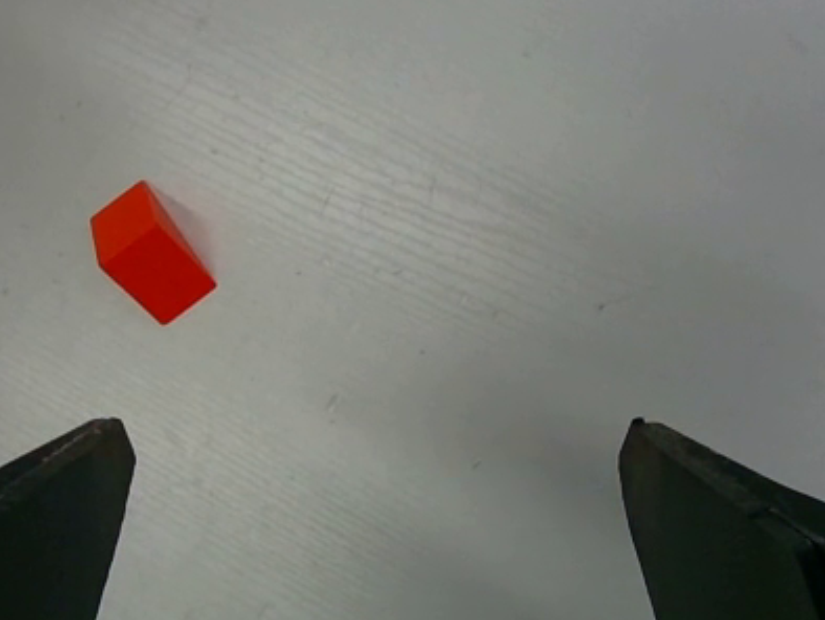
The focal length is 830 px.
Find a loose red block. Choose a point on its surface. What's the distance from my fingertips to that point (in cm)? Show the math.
Where the fingertips would meet: pixel (369, 439), depth ≈ 14.9 cm
Loose red block: pixel (151, 254), depth ≈ 27.8 cm
Ahead = object depth - fingertip depth = 27.8 - 14.9 = 12.9 cm
Right of the fingertips ≈ -7.3 cm
Down from the fingertips ≈ -4.4 cm
Straight-line distance = √(ahead² + right² + down²) = √(12.9² + (-7.3)² + (-4.4)²) = 15.5 cm
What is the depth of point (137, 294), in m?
0.286
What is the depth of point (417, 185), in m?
0.288
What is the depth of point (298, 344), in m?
0.292
